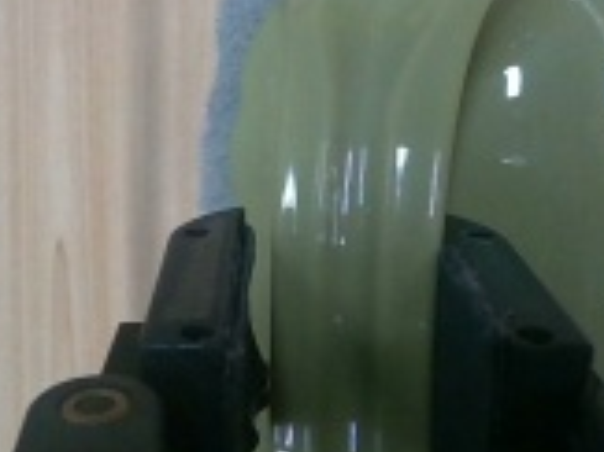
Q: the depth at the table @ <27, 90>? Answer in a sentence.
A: It's 23.1 cm away.
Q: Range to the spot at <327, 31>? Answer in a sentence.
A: That's 10.3 cm.
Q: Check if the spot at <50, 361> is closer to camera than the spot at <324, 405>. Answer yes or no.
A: No.
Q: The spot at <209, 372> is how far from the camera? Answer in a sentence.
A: I'd say 7.6 cm.
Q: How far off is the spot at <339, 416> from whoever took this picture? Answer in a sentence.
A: That's 9.6 cm.
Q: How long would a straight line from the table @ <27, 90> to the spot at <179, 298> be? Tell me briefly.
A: Roughly 16.8 cm in a straight line.
